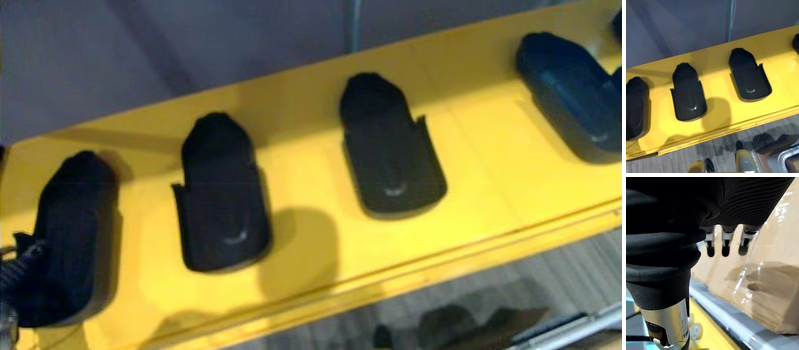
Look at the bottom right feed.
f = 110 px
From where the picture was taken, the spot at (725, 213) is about 9 centimetres away.
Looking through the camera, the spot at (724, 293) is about 28 centimetres away.
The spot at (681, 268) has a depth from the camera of 6 centimetres.
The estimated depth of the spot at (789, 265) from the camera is 19 centimetres.
